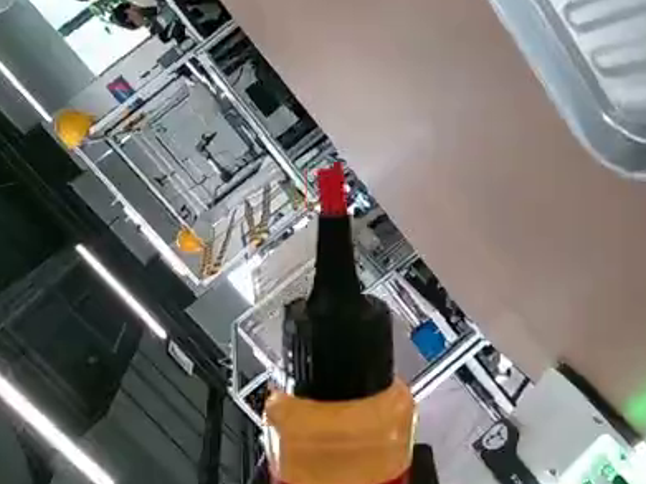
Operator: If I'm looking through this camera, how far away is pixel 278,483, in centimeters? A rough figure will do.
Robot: The distance from the camera to pixel 278,483 is 12 centimeters.
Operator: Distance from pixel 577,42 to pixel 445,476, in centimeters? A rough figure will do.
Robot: The Euclidean distance from pixel 445,476 to pixel 577,42 measures 62 centimeters.
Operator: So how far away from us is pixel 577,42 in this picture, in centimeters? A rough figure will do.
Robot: Relative to the camera, pixel 577,42 sits at a depth of 24 centimeters.
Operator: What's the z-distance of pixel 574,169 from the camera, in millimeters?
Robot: The distance between the lens and pixel 574,169 is 337 millimeters.
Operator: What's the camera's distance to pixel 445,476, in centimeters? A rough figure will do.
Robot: Seen from the camera, pixel 445,476 lies at a depth of 75 centimeters.
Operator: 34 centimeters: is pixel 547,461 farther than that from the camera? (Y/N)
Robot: Y
